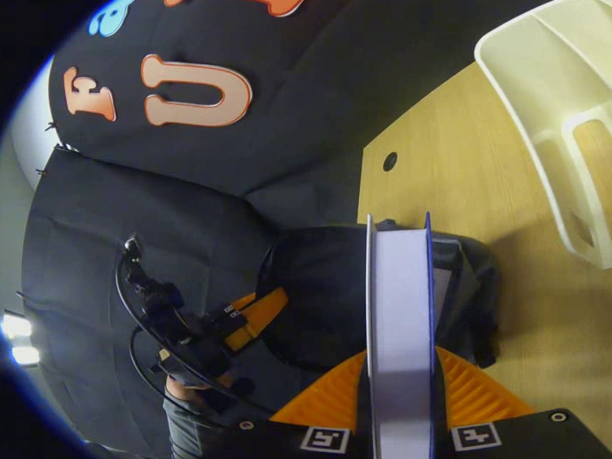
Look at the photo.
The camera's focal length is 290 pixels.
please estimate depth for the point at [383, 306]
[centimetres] The camera is 13 cm from the point at [383, 306].
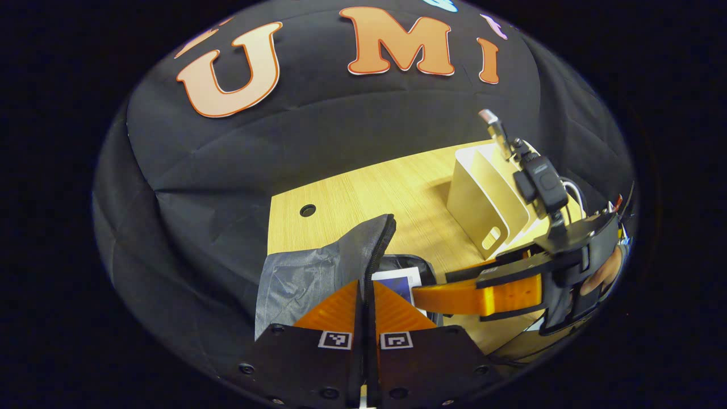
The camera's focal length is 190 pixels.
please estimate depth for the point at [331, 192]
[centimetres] The camera is 63 cm from the point at [331, 192].
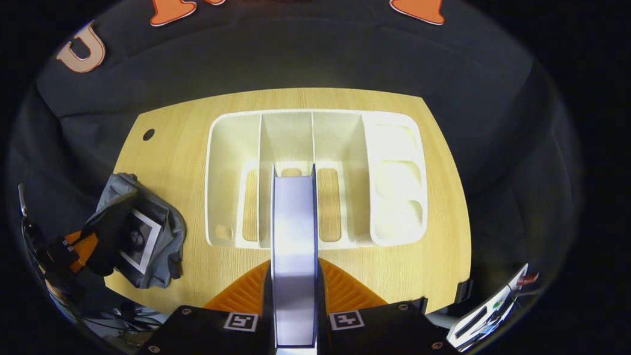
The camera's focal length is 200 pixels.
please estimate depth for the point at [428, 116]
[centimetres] The camera is 57 cm from the point at [428, 116].
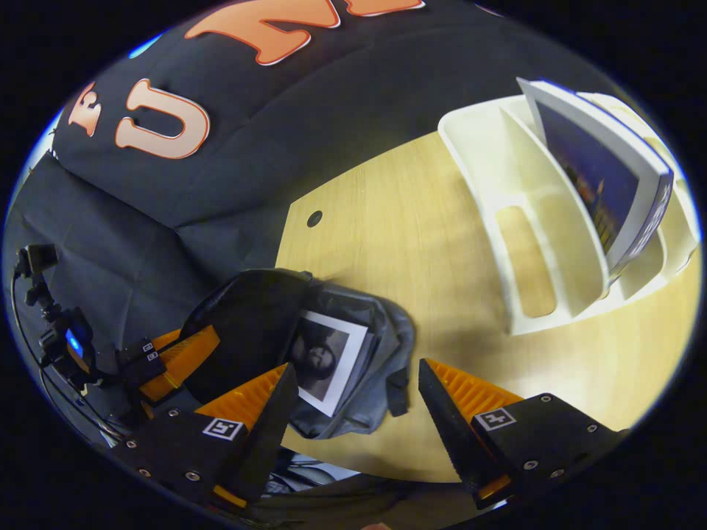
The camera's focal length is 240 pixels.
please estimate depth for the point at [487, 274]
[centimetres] The camera is 29 cm from the point at [487, 274].
